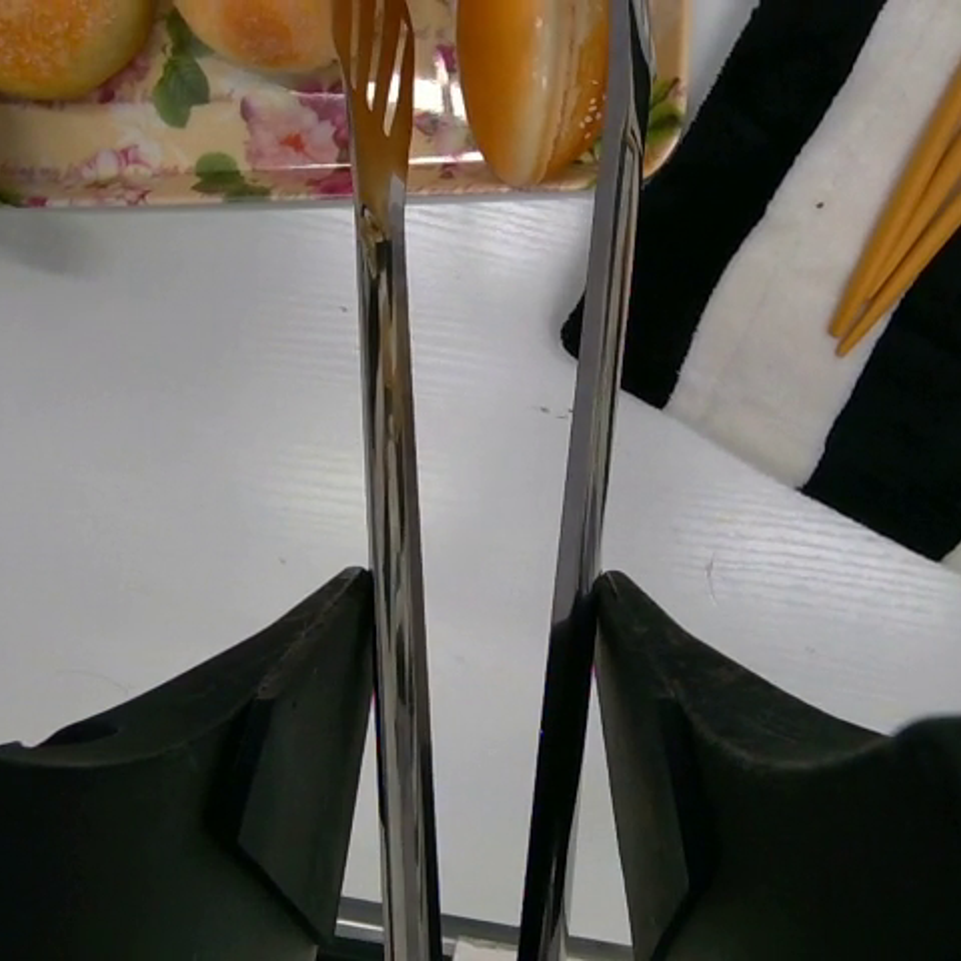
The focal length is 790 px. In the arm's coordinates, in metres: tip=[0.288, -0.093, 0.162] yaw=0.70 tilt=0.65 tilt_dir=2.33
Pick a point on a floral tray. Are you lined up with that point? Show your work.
Floral tray: at (185, 129)
Spot straight below the gripper: (520, 441)
Error right in the picture ~ -0.114 m
Error up in the picture ~ 0.109 m
Picture right, in the arm's axes = (cos(yaw), sin(yaw)) = (cos(0.70), sin(0.70)) = (0.765, 0.644)
Picture up, in the arm's axes = (-sin(yaw), cos(yaw)) = (-0.644, 0.765)
Move = error right * picture right + error up * picture up = -0.114 * (0.765, 0.644) + 0.109 * (-0.644, 0.765) = (-0.157, 0.010) m
New position = tip + move = (0.288, -0.093) + (-0.157, 0.010) = (0.131, -0.083) m
Length of the move = sqrt((-0.157)**2 + 0.010**2) = 0.157 m
Lined up (within 0.02 m)? 0.157 >= 0.02, so no
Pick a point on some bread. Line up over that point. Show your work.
Bread: at (533, 55)
Spot straight below the gripper: (520, 441)
Error right in the picture ~ 0.006 m
Error up in the picture ~ 0.116 m
Picture right, in the arm's axes = (cos(yaw), sin(yaw)) = (cos(0.70), sin(0.70)) = (0.765, 0.644)
Picture up, in the arm's axes = (-sin(yaw), cos(yaw)) = (-0.644, 0.765)
Move = error right * picture right + error up * picture up = 0.006 * (0.765, 0.644) + 0.116 * (-0.644, 0.765) = (-0.070, 0.093) m
New position = tip + move = (0.288, -0.093) + (-0.070, 0.093) = (0.218, 0.000) m
Length of the move = sqrt((-0.070)**2 + 0.093**2) = 0.116 m
Lined up before moving (within 0.02 m)? 0.116 >= 0.02, so no
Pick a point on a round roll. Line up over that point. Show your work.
Round roll: at (29, 49)
Spot straight below the gripper: (520, 441)
Error right in the picture ~ -0.145 m
Error up in the picture ~ 0.126 m
Picture right, in the arm's axes = (cos(yaw), sin(yaw)) = (cos(0.70), sin(0.70)) = (0.765, 0.644)
Picture up, in the arm's axes = (-sin(yaw), cos(yaw)) = (-0.644, 0.765)
Move = error right * picture right + error up * picture up = -0.145 * (0.765, 0.644) + 0.126 * (-0.644, 0.765) = (-0.192, 0.003) m
New position = tip + move = (0.288, -0.093) + (-0.192, 0.003) = (0.096, -0.090) m
Length of the move = sqrt((-0.192)**2 + 0.003**2) = 0.192 m
Lined up before moving (within 0.02 m)? 0.192 >= 0.02, so no
